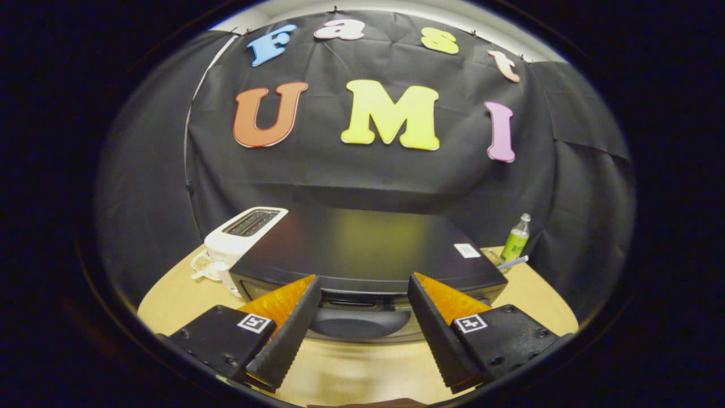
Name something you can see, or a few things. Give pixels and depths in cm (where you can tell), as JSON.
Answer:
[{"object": "handle", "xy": [360, 322], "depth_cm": 11.6}, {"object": "thin pen-like stick", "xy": [513, 262], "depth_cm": 29.4}, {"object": "oven", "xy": [362, 249], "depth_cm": 22.1}, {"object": "table", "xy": [532, 294]}, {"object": "small white label", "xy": [467, 249], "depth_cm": 23.2}]

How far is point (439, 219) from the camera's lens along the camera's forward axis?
1.127 ft

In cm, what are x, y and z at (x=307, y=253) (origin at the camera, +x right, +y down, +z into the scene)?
(-6.9, 5.5, 20.1)

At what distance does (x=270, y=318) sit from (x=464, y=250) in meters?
0.24

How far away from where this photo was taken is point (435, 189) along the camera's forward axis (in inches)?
23.94

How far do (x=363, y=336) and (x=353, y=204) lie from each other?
522mm

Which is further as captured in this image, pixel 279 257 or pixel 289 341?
pixel 279 257

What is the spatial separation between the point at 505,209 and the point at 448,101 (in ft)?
1.83

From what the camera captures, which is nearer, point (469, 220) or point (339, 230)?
point (339, 230)

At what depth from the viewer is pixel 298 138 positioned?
21.50 inches

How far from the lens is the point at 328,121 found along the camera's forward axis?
0.54 m

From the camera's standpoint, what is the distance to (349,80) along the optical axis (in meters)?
0.50

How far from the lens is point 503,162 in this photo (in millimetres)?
575

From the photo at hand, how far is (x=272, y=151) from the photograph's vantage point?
1.805ft

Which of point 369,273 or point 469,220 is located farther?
point 469,220

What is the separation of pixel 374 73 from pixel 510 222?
908mm

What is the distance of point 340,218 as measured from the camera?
31.1cm

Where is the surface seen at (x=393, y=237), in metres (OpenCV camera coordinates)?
(0.036, 0.042, 0.258)
